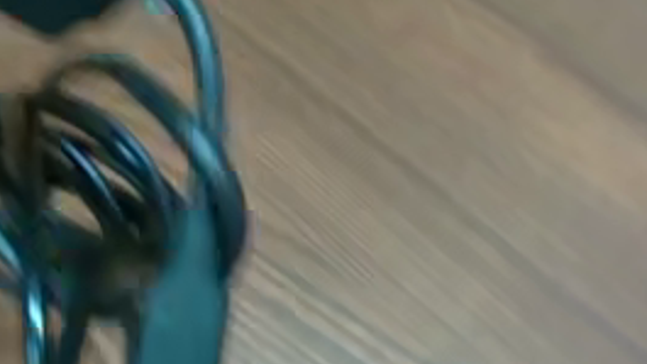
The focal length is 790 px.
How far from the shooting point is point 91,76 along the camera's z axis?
464 mm

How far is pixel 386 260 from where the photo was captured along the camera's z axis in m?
0.46

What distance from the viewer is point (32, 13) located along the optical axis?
4.11 inches

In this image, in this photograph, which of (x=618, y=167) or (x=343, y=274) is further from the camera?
(x=618, y=167)

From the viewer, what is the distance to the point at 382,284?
17.59 inches

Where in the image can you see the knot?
(76, 167)

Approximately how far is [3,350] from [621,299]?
0.35 meters

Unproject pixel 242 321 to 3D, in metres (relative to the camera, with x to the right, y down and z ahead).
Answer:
(-0.043, 0.072, 0.412)

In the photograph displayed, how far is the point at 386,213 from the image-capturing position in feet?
1.55

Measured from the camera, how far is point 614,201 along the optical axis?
527mm

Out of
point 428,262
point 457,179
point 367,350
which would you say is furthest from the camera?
point 457,179

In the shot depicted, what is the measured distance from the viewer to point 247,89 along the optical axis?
496 millimetres

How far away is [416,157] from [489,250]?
71 millimetres

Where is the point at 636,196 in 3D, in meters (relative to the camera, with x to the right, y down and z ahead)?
(0.195, 0.009, 0.535)

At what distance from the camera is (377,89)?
525 millimetres

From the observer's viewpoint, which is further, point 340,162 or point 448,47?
point 448,47

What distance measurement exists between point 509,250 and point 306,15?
20.4 cm

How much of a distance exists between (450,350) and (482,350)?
0.02 meters
